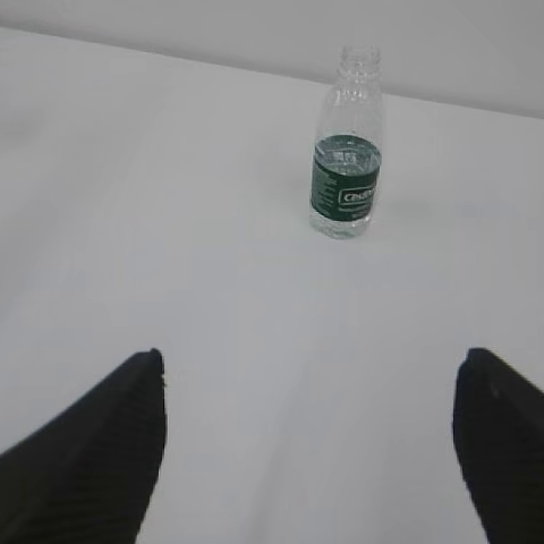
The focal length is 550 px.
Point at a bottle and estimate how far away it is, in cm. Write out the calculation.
Pixel: (348, 144)
Opposite edges: (339, 238), (357, 48)
Span in pixels = sqrt((357 - 339)^2 + (238 - 48)^2) = 191 px
True span ≈ 17.0 cm
Depth = focal length * true span / span in pixels = 550 * 17.0 / 191 = 49.0 cm
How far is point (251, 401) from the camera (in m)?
0.398
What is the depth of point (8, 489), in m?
0.069
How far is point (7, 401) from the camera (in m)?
0.389
